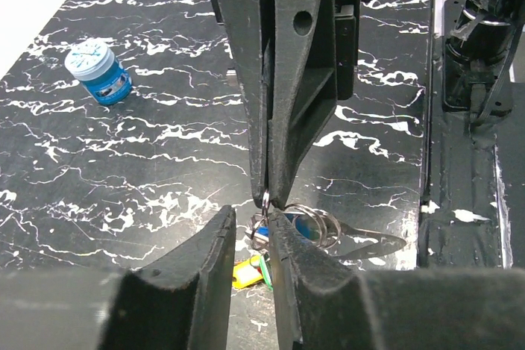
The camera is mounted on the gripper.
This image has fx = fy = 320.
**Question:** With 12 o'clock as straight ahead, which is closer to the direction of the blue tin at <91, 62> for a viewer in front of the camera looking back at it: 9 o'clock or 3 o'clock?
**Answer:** 3 o'clock

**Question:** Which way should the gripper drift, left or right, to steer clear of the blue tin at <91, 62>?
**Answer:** right

